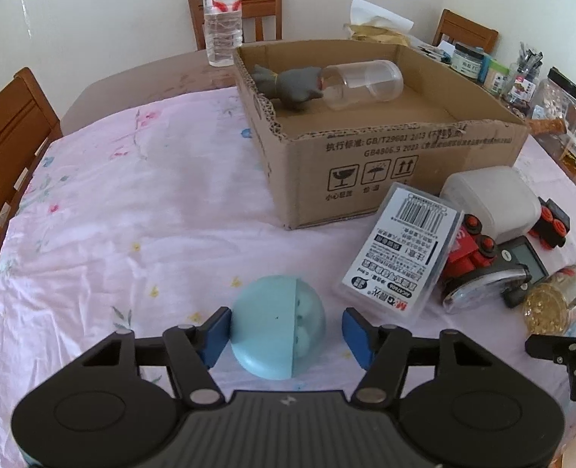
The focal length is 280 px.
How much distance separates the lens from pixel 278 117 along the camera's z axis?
27.2cm

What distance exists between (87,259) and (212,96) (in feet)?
0.846

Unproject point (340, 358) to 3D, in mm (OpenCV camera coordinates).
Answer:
(30, 70, 145)

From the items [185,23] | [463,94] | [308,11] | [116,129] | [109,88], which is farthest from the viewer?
[308,11]

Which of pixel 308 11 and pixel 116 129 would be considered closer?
pixel 116 129

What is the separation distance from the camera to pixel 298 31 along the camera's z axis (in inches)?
41.87

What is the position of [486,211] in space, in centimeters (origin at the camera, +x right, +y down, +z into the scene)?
(14.2, -1.8, 16.6)

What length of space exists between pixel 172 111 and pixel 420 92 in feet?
1.103

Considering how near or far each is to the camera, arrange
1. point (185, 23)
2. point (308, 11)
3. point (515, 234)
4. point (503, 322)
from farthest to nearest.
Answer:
1. point (308, 11)
2. point (185, 23)
3. point (515, 234)
4. point (503, 322)

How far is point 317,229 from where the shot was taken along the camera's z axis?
19.9 centimetres

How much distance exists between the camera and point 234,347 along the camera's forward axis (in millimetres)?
131

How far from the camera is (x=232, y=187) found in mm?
225

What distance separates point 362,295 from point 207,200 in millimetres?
136

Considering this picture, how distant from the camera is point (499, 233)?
0.541 ft

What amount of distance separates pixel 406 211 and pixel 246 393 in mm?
150

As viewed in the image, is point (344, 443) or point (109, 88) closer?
point (344, 443)

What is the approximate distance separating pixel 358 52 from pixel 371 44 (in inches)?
0.97

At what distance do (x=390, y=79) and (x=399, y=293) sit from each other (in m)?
0.248

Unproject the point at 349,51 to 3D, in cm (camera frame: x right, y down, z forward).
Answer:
(8.6, -25.6, 32.9)

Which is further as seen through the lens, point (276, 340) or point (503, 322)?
point (503, 322)

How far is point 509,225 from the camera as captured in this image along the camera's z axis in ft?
0.546

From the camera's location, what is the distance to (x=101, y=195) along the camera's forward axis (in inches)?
8.74

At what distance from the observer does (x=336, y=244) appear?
0.633 feet
